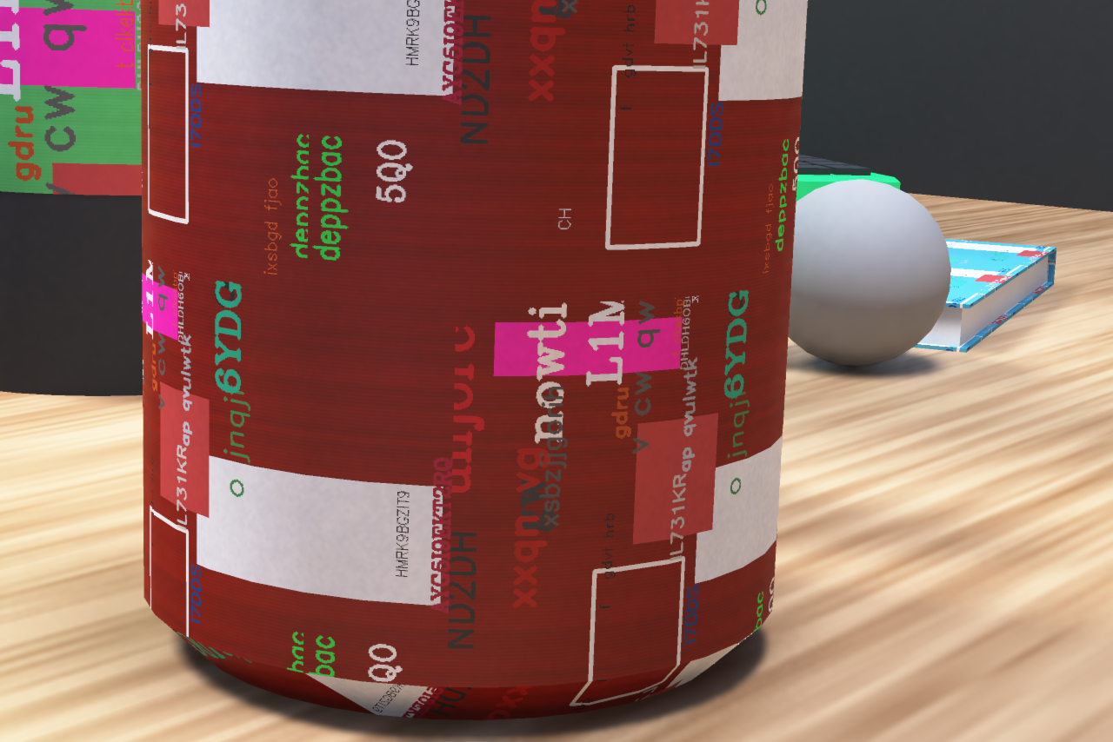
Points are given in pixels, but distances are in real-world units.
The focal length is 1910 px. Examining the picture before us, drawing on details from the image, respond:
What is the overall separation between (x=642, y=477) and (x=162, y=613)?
0.199 ft

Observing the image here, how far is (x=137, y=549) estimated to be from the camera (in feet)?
0.902

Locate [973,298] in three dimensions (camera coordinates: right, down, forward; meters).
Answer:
(0.104, -0.018, 0.475)

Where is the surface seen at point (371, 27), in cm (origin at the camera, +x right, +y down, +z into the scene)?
(-1.9, -3.5, 19.4)

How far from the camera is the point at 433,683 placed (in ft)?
0.676

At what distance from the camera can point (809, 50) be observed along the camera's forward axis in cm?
93.1

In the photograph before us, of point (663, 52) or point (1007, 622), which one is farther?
point (1007, 622)

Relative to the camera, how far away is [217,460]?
0.211 meters

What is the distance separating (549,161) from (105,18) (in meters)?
0.196

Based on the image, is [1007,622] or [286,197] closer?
[286,197]

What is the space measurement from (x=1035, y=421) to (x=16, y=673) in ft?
0.756

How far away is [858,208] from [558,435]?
23.5cm

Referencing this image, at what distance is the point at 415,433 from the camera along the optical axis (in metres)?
0.201

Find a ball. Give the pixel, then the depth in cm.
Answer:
[865,273], 41.9 cm

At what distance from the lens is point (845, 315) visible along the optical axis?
423 millimetres

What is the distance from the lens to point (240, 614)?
212mm

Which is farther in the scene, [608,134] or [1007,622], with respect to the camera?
[1007,622]

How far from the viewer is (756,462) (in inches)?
8.76
